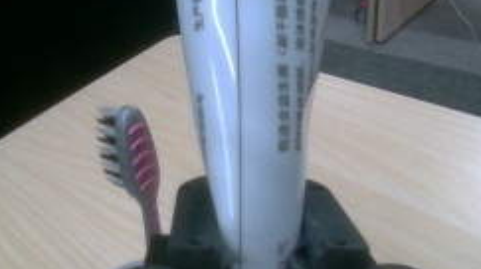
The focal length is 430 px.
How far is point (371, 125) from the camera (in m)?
0.379
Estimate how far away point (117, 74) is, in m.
0.533
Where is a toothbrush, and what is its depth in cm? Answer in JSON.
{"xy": [127, 149], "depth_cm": 13.0}
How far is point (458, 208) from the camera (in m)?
0.299
